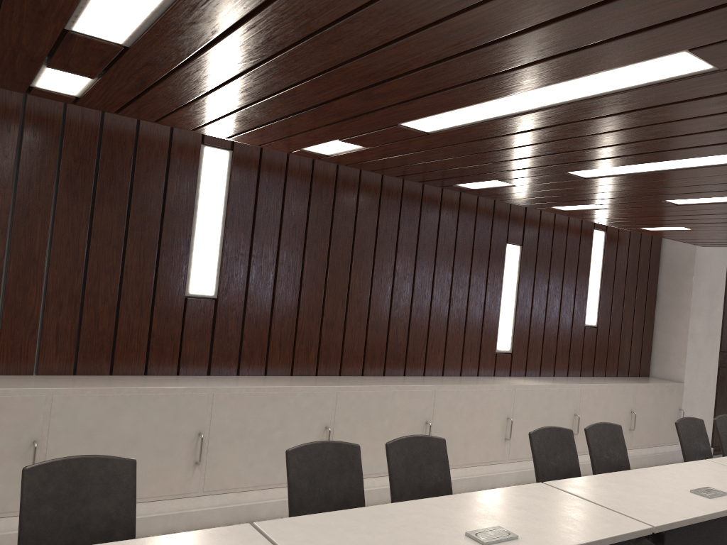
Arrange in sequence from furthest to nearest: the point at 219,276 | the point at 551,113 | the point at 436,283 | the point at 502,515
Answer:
1. the point at 436,283
2. the point at 219,276
3. the point at 551,113
4. the point at 502,515

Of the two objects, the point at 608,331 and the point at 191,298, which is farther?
the point at 608,331

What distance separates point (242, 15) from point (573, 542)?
217 cm

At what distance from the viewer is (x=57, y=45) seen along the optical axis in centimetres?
254

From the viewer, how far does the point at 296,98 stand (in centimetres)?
289

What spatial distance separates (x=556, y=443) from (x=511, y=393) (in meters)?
1.98

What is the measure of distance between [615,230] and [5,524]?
6.27 m

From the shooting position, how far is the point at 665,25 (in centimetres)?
179

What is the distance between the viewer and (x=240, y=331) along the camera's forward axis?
4.57 metres

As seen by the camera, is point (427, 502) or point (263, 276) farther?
point (263, 276)

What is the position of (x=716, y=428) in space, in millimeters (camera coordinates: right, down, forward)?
(2611, 1155, 4655)

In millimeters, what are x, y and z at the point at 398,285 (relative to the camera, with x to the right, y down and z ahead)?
(299, 110, 5362)

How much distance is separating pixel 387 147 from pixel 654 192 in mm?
1914

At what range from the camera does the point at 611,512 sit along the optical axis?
8.84ft

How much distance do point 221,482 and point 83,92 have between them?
2.50 metres

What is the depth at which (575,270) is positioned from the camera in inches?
263

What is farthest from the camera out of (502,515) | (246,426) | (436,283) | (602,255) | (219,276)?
(602,255)

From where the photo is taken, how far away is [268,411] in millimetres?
4264

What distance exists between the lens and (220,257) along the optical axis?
4475mm

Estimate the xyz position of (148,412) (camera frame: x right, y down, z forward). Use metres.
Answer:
(-1.30, 0.85, 3.81)

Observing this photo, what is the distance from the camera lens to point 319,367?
16.2 ft

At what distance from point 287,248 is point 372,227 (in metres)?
0.80

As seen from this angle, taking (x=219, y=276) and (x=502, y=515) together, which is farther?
(x=219, y=276)
